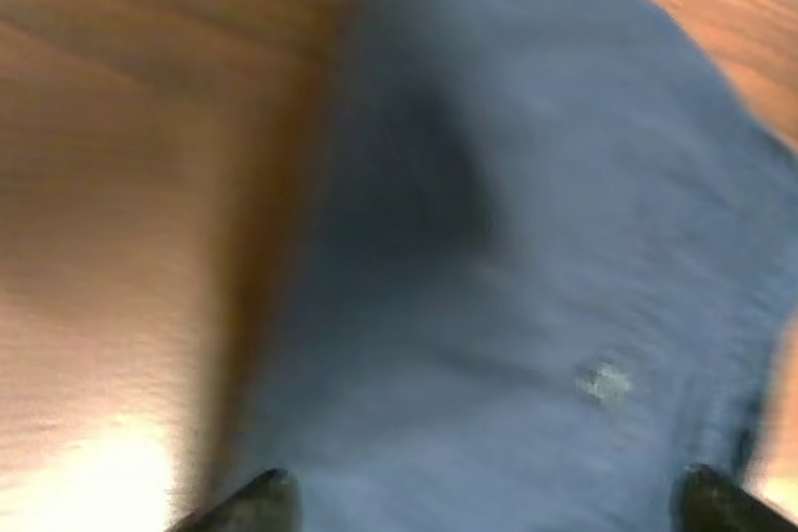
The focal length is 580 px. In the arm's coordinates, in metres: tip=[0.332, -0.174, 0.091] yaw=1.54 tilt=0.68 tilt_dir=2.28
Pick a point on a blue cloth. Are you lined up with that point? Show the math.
Blue cloth: pixel (537, 310)
Where the gripper would land, going straight down: (322, 396)
Gap right in the image ≈ 0.080 m
Gap up in the image ≈ 0.024 m
Image right, in the arm's axes = (cos(yaw), sin(yaw)) = (cos(1.54), sin(1.54)) = (0.031, 1.000)
Image up, in the arm's axes = (-sin(yaw), cos(yaw)) = (-1.000, 0.031)
Move = gap right × image right + gap up × image up = 0.080 × (0.031, 1.000) + 0.024 × (-1.000, 0.031) = (-0.022, 0.081) m
Goal = tip + move = (0.332, -0.174) + (-0.022, 0.081) = (0.310, -0.093) m
Length of the move = √((-0.022)² + 0.081²) = 0.084 m
Lined up (within 0.02 m)? 0.084 ≥ 0.02, so no
